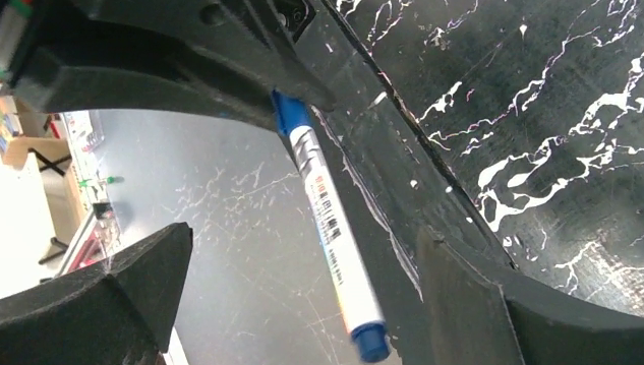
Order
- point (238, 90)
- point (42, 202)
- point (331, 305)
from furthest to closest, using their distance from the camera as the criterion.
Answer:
point (42, 202)
point (331, 305)
point (238, 90)

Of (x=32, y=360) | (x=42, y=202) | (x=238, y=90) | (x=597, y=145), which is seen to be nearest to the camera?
(x=32, y=360)

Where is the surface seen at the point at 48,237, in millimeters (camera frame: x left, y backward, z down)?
(1232, -1977, 247)

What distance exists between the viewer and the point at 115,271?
0.098 metres

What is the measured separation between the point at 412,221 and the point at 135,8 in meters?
0.266

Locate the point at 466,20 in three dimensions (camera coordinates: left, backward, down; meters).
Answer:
(-0.103, -0.313, -0.116)

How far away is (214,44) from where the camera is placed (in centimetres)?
15.9

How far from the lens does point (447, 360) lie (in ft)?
0.364

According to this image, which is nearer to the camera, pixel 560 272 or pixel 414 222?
pixel 560 272

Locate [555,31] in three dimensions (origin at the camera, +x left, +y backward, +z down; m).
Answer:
(-0.147, -0.274, -0.095)

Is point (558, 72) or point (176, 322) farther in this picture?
point (176, 322)

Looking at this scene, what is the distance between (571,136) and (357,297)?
0.701 feet

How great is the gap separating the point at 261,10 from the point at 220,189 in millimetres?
339

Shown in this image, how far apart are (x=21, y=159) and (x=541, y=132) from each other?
252.5 cm

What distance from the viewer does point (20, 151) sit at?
216.9 cm

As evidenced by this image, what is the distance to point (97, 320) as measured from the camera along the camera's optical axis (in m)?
0.086

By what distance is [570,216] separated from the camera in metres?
0.272

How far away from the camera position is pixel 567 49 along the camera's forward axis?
270mm

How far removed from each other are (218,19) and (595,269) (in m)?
0.254

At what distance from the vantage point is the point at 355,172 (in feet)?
1.250

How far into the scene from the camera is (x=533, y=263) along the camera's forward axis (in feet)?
0.942

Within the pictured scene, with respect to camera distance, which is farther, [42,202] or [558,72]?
[42,202]

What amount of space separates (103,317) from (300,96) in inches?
5.04
